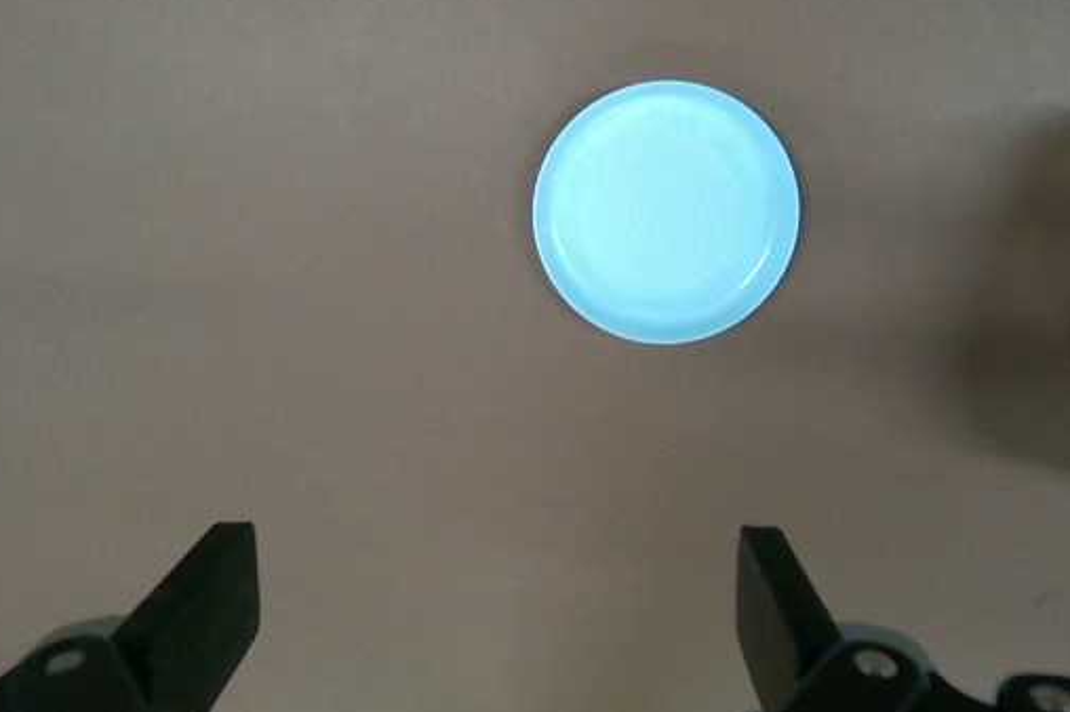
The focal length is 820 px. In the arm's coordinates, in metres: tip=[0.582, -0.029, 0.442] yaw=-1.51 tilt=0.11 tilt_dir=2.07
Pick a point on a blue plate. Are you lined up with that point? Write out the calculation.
Blue plate: at (664, 203)
Going straight down, the gripper lands at: (595, 266)
Offset right in the image: about 0.050 m
Offset up in the image: about 0.046 m
Image right, in the arm's axes = (cos(yaw), sin(yaw)) = (cos(-1.51), sin(-1.51)) = (0.061, -0.998)
Image up, in the arm's axes = (-sin(yaw), cos(yaw)) = (0.998, 0.061)
Move = offset right * image right + offset up * image up = 0.050 * (0.061, -0.998) + 0.046 * (0.998, 0.061) = (0.049, -0.047) m
New position = tip + move = (0.582, -0.029) + (0.049, -0.047) = (0.631, -0.076) m
Length of the move = sqrt(0.049^2 + (-0.047)^2) = 0.068 m
Lined up (within 0.02 m)? 0.068 >= 0.02, so no
